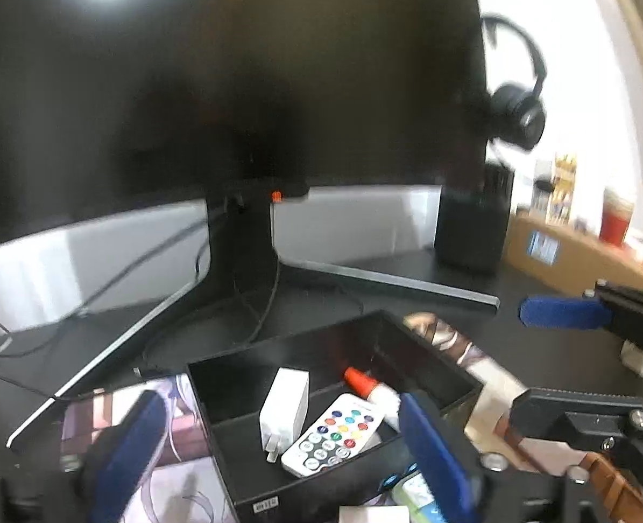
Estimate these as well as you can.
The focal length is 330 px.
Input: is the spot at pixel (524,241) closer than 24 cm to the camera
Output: No.
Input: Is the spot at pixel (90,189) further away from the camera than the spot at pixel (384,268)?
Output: No.
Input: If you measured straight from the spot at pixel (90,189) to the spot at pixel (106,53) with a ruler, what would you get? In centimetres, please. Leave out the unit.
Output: 11.3
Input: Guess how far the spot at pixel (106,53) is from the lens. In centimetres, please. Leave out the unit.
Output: 17.7
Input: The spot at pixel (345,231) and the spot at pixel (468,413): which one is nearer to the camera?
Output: spot at pixel (468,413)
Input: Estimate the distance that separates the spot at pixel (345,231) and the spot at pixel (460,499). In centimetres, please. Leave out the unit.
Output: 69.1
